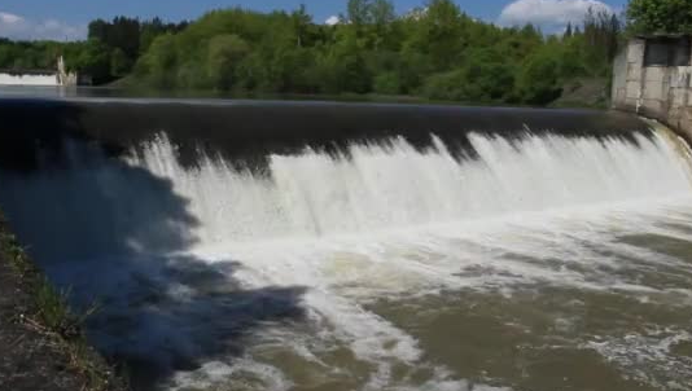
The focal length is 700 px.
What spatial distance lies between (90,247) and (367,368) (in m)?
4.01

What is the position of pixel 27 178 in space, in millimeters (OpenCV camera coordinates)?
(-3576, -197, 7900)

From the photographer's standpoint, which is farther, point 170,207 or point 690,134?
point 690,134

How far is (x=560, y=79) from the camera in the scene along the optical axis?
1785 inches

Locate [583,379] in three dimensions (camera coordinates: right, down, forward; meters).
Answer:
(1.78, 1.38, 5.21)

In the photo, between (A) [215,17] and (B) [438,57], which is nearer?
(B) [438,57]

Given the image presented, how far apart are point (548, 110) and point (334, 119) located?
261 inches

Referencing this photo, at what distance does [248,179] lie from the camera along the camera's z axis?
920 cm

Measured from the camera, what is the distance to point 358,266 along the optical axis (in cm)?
800

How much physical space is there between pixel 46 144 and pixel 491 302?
5.43m

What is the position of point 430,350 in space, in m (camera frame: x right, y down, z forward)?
(0.69, 1.26, 5.68)

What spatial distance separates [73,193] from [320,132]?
3.80 metres

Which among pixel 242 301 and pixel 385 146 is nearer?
pixel 242 301

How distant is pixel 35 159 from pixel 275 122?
3.48 m

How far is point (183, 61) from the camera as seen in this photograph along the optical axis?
6624 centimetres

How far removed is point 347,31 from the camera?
207 feet

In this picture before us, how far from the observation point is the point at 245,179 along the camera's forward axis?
917 cm

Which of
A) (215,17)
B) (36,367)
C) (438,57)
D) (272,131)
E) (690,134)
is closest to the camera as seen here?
(36,367)

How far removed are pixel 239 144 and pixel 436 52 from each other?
48.5 metres

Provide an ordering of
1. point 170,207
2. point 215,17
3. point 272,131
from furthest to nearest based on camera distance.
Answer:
point 215,17 → point 272,131 → point 170,207

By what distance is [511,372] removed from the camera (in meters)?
5.31

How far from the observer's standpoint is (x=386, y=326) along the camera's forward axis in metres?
6.13

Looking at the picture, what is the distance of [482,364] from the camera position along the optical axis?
17.8 ft
